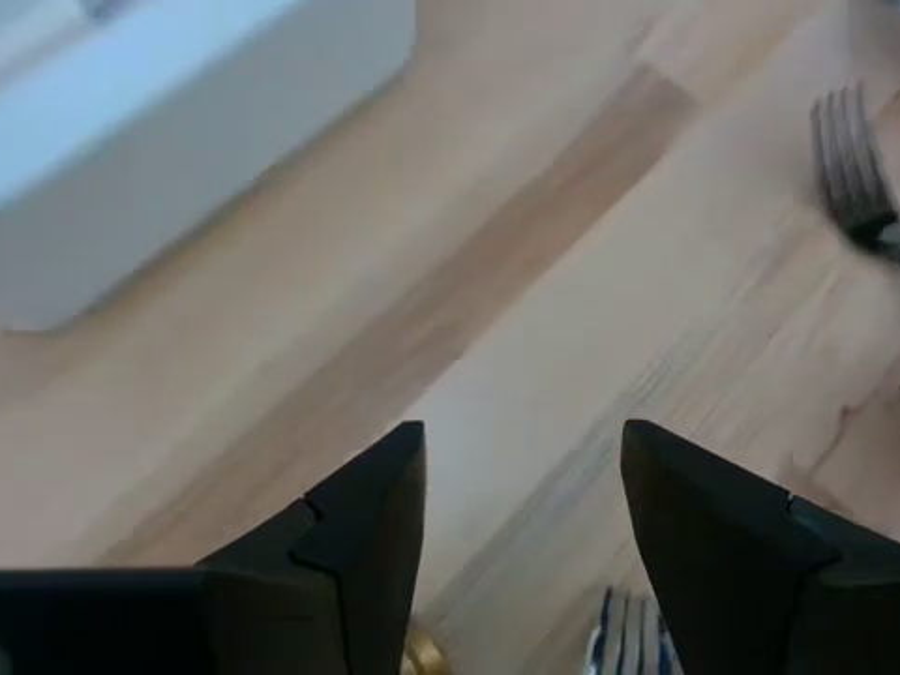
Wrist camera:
(1) Determine the left-right offset of the blue-handled fork at pixel (857, 195) from the fingertips. Use a full sentence.
Solution: To be in line with the blue-handled fork at pixel (857, 195), the fingertips should slide 11.9 cm right.
(2) What forward advance puts the fingertips level with the blue-handled fork at pixel (857, 195)? Use a full sentence.
Solution: Only counting the approach direction, the blue-handled fork at pixel (857, 195) is forward of the fingertip plane by 10.9 cm.
(3) Which way, up or down in its own camera frame, should the end effector shift to point directly at the blue-handled fork at pixel (857, 195)? Use a full sentence.
Solution: Pointing the TCP at the blue-handled fork at pixel (857, 195) means moving it in the image up.
